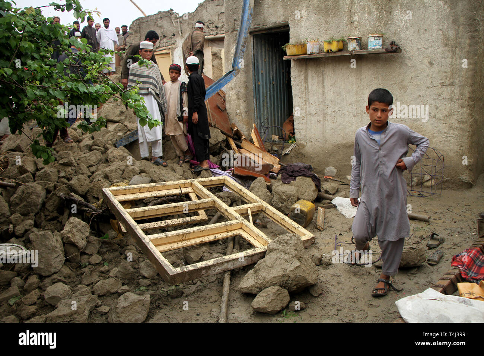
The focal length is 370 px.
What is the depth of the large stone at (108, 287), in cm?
377.3
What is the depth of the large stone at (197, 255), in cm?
428.1
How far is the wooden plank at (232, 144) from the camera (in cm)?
768.4
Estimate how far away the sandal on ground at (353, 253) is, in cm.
405.5
